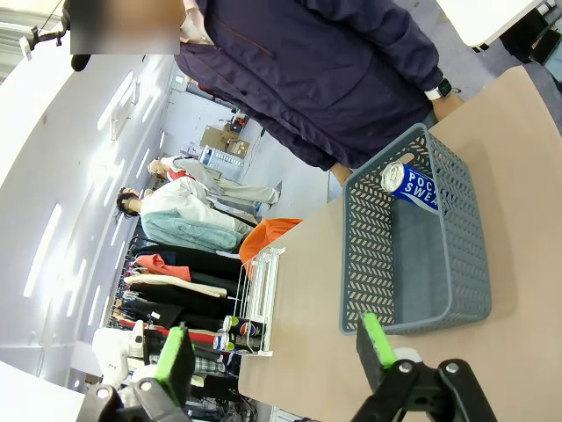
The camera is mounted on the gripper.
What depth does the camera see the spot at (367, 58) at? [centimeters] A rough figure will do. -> 56 centimeters
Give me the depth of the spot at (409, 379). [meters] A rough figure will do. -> 0.09 meters
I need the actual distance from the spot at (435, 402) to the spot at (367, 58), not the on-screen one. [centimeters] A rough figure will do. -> 62 centimeters
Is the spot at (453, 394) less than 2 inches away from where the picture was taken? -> No
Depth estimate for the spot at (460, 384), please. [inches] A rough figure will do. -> 3 inches
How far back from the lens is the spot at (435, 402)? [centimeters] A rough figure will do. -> 8 centimeters
